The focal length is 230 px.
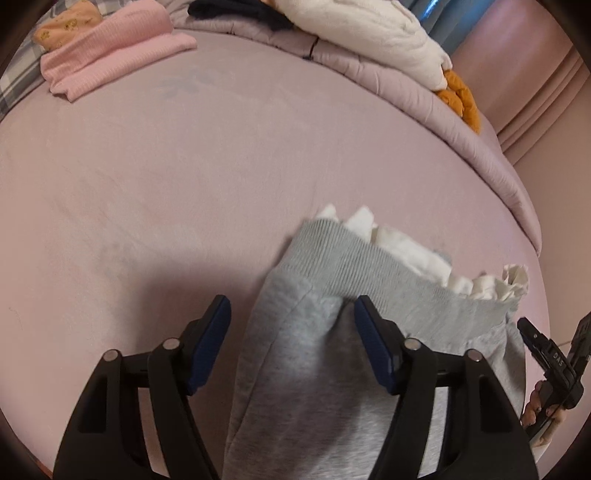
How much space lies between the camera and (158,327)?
10.7 cm

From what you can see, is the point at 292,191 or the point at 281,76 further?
the point at 281,76

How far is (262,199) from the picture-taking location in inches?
6.77

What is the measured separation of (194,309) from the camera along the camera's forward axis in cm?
12.0

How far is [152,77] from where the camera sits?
0.20 m

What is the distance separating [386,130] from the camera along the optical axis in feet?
1.05

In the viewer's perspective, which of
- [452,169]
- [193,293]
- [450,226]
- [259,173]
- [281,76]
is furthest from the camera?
[452,169]

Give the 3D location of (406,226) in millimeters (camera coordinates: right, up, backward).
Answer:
(115, 16, -219)

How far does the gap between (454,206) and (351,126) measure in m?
0.21

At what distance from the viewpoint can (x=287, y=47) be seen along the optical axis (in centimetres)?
37.1

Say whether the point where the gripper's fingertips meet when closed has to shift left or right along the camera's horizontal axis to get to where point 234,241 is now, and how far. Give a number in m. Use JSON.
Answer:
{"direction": "left", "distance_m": 0.041}

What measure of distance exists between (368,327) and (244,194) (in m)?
0.13

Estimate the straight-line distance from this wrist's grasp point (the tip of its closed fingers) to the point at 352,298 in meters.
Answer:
0.04

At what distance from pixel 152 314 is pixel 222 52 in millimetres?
429

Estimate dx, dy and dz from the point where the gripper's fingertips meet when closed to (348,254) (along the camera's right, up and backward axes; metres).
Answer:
(0.033, 0.027, -0.009)

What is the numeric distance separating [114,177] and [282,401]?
19.8 cm

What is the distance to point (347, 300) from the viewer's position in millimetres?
133

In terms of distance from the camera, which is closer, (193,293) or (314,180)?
(193,293)

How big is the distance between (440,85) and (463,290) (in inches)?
24.76

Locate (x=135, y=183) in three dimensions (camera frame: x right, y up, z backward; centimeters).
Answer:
(-12.4, 4.5, -13.8)

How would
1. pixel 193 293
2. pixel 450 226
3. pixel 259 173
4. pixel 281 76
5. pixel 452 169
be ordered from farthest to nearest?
1. pixel 452 169
2. pixel 281 76
3. pixel 450 226
4. pixel 259 173
5. pixel 193 293

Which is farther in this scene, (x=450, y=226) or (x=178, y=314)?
(x=450, y=226)

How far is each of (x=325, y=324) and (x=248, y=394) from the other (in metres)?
0.06

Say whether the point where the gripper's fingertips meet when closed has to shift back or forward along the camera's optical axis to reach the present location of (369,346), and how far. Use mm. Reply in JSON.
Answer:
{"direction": "back", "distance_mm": 41}

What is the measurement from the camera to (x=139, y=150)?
0.495ft

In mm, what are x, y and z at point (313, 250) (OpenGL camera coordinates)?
(10, -5, -136)

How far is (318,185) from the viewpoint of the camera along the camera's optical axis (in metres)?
0.20
